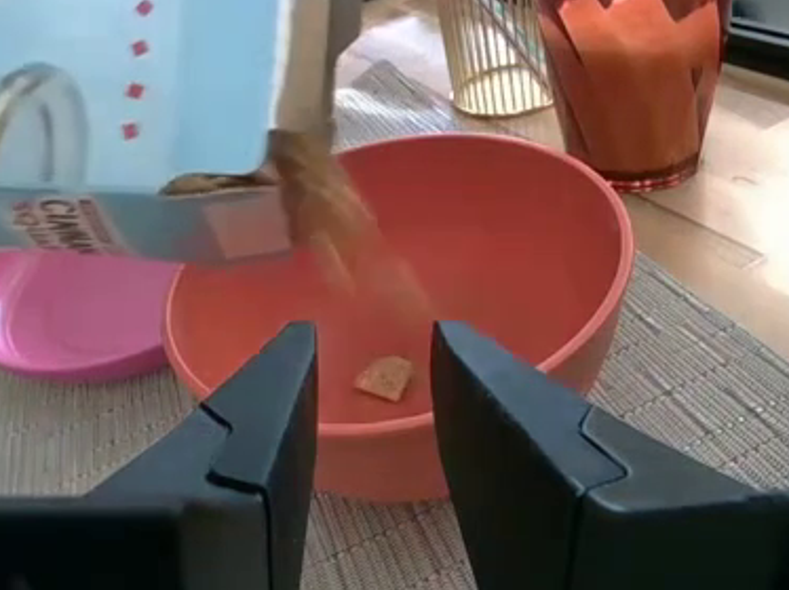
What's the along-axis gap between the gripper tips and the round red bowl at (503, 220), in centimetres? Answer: Roughly 15.9 centimetres ahead of the tips.
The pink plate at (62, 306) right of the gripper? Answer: no
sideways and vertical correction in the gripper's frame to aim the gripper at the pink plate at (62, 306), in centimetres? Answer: Move the gripper 15.8 centimetres left and 10.9 centimetres down.
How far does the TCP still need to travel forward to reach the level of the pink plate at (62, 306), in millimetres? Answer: 248 millimetres from the fingertips.
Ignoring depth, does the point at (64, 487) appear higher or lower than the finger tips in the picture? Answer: The point at (64, 487) is lower in the picture.
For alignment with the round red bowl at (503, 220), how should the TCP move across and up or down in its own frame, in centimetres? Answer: Move 5.8 centimetres right and 2.9 centimetres down.
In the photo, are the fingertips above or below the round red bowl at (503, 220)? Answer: In the photo, the fingertips are below the round red bowl at (503, 220).
